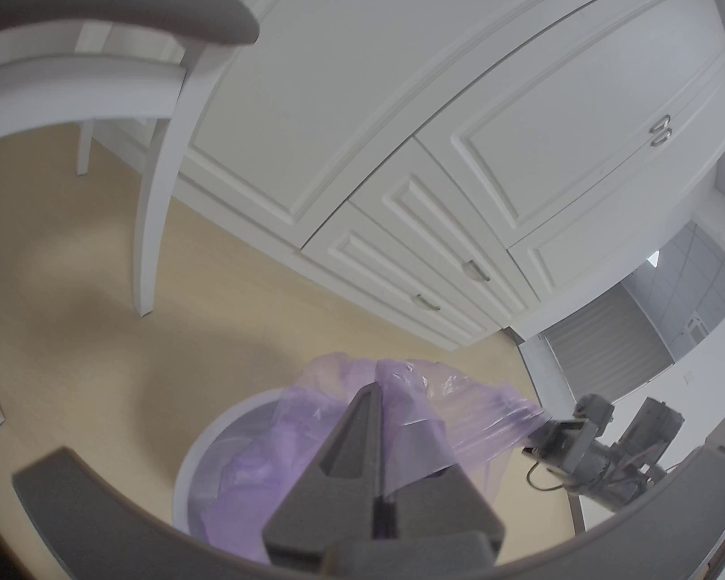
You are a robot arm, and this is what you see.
From this vantage point, how far off is pixel (366, 151) (inches)? Digits only.
15.1

From this vantage point, how far off is pixel (284, 272) (inches)? Digits only.
23.7

From this vantage point, how far off is pixel (405, 239) (inches)? Digits only.
21.0

From this vantage point, how far off is pixel (209, 148) (inches)? Digits only.
14.5

From this vantage point, how far off is pixel (525, 270) (inches)? Digits only.
24.0

From this vantage point, how far off is pixel (443, 295) (inches)? Digits only.
27.1

How much distance separates the camera from pixel (399, 213) (inches)? Digits only.
19.0

How far does pixel (525, 270) sit from pixel (366, 151) (inches)? Digits only.
22.7

